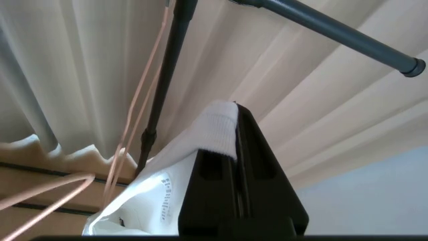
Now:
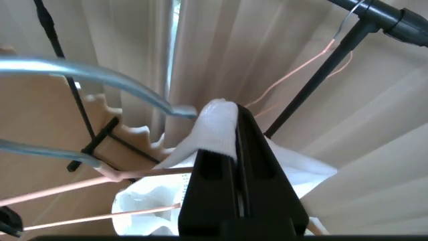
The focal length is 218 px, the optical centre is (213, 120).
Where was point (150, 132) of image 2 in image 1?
[40, 140]
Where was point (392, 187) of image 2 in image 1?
[292, 137]
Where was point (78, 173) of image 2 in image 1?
out of view
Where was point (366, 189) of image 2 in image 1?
[273, 143]
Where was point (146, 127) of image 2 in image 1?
[35, 135]
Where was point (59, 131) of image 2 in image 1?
out of view
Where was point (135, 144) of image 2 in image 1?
[23, 161]
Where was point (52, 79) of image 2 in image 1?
out of view
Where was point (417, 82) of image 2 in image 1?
[289, 39]
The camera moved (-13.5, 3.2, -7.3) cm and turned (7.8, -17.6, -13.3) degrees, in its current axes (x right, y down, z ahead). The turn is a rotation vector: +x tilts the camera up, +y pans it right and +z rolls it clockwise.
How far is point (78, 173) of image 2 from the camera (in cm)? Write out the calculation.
Same point in image 1: out of view, so can't triangulate
Estimated depth ≈ 119.3 cm
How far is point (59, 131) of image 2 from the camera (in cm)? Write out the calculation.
Same point in image 1: out of view, so can't triangulate
Estimated depth ≈ 129.7 cm
